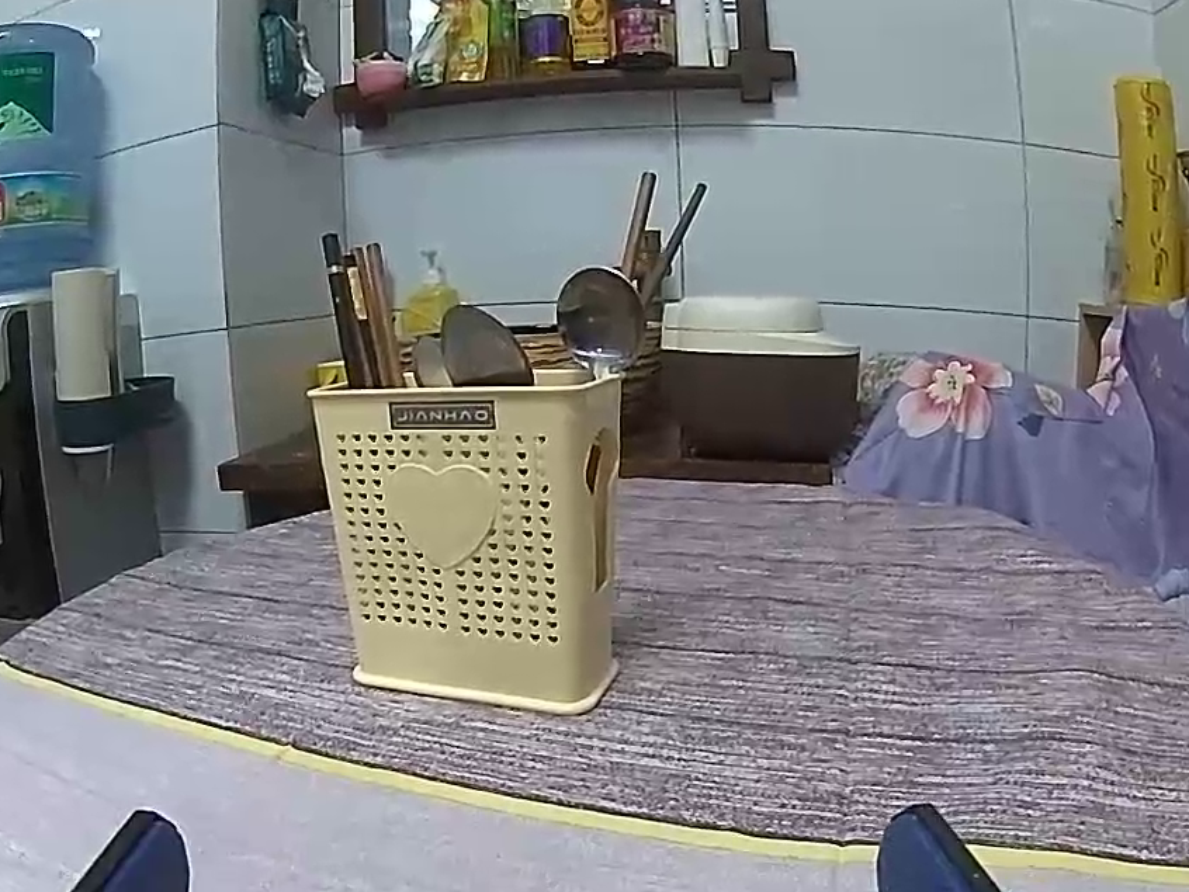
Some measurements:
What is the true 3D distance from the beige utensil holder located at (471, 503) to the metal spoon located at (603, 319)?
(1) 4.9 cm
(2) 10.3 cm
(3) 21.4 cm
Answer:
(2) 10.3 cm
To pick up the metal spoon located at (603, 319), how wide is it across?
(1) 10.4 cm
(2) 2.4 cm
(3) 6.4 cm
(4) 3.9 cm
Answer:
(4) 3.9 cm
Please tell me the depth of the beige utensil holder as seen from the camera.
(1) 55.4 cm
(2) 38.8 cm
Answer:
(2) 38.8 cm
